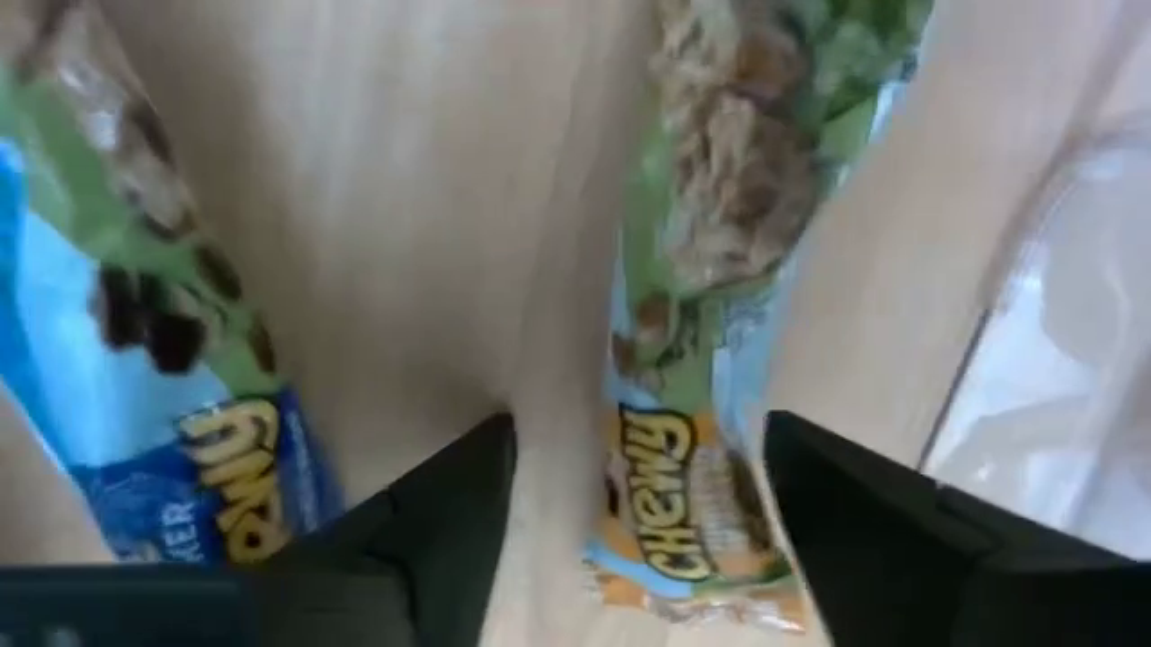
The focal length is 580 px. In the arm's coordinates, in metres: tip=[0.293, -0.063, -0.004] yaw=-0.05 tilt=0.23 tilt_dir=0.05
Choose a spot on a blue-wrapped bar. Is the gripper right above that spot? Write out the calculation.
Blue-wrapped bar: at (146, 360)
Where the gripper would land: (634, 430)
Offset right in the image ≈ -0.067 m
Offset up in the image ≈ 0.028 m
Image right, in the arm's axes = (cos(yaw), sin(yaw)) = (cos(-0.05), sin(-0.05)) = (0.999, -0.050)
Image up, in the arm's axes = (-sin(yaw), cos(yaw)) = (0.050, 0.999)
Move = offset right · image right + offset up · image up = -0.067 · (0.999, -0.050) + 0.028 · (0.050, 0.999) = (-0.066, 0.031) m
Target = tip + move = (0.293, -0.063) + (-0.066, 0.031) = (0.227, -0.032) m
Length of the move = √((-0.066)² + 0.031²) = 0.073 m
Lined up (within 0.02 m)? 0.073 ≥ 0.02, so no
